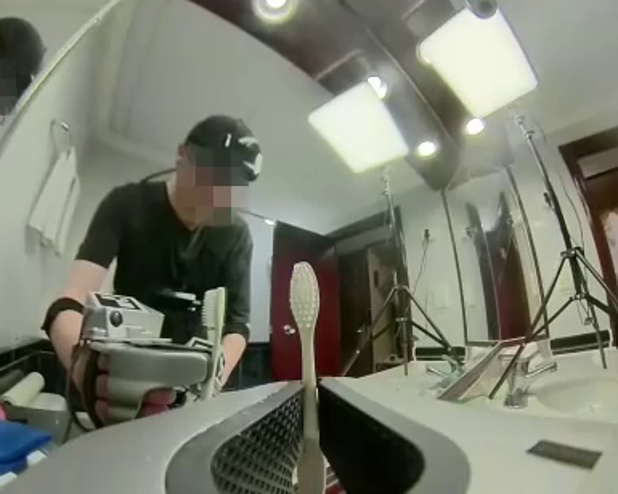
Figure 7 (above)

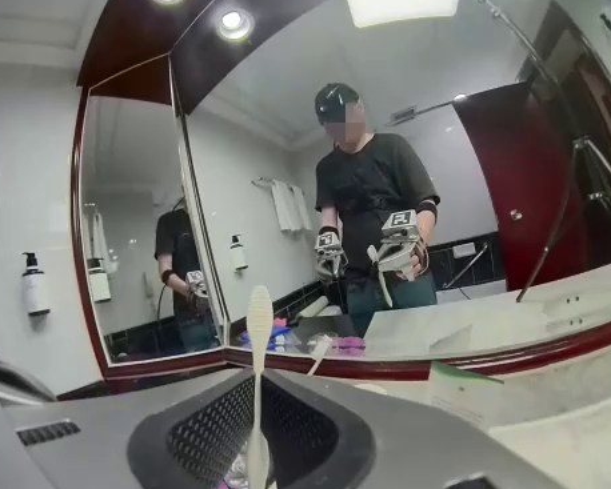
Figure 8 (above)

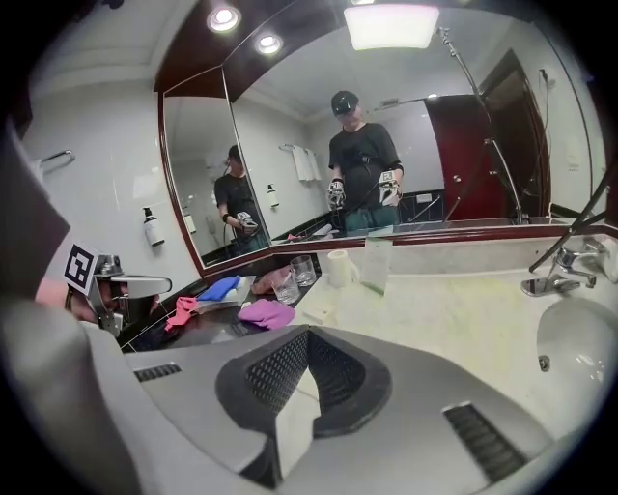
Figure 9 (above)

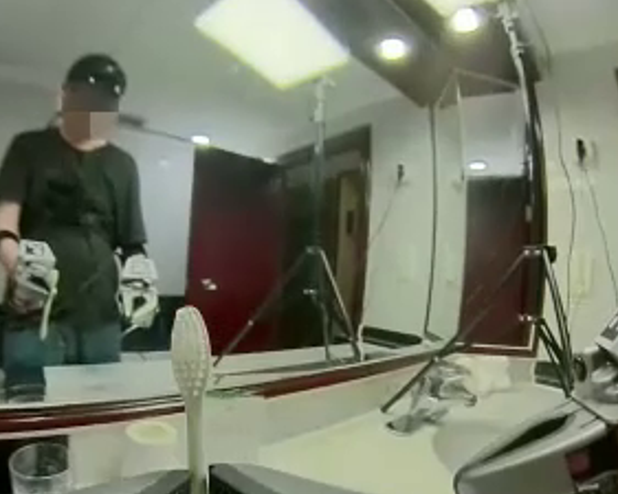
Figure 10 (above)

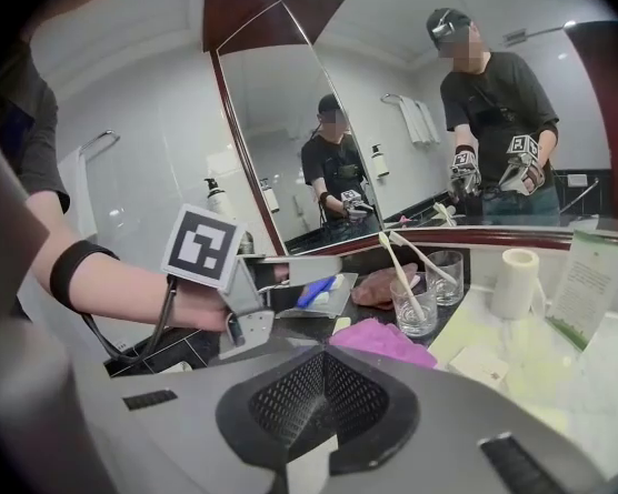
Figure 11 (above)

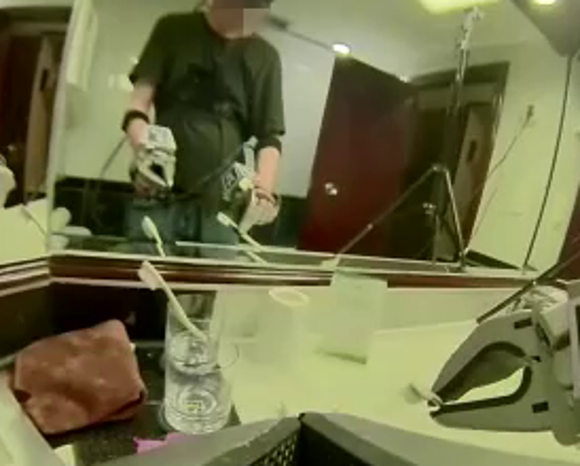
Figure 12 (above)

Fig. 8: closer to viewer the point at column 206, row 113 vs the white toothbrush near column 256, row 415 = the white toothbrush near column 256, row 415
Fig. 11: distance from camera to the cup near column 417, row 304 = 0.2 metres
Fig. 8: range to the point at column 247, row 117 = 1.3 metres
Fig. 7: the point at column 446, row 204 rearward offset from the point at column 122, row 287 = 1.0 metres
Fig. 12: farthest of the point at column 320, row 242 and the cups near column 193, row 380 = the point at column 320, row 242
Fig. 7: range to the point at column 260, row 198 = 2.0 metres
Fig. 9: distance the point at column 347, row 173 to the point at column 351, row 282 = 0.8 metres
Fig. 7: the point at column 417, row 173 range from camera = 1.5 metres
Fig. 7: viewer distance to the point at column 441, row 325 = 1.4 metres
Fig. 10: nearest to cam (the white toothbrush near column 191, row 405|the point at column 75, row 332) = the white toothbrush near column 191, row 405
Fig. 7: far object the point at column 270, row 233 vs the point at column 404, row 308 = the point at column 270, row 233
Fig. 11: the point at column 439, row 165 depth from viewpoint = 1.1 metres
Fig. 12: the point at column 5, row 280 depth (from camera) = 0.3 metres
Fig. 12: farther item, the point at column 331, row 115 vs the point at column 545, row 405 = the point at column 331, row 115
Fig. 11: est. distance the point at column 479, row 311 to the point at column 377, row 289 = 0.2 metres
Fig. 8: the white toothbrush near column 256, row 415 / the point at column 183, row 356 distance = 0.5 metres
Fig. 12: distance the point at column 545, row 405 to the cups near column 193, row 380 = 0.4 metres
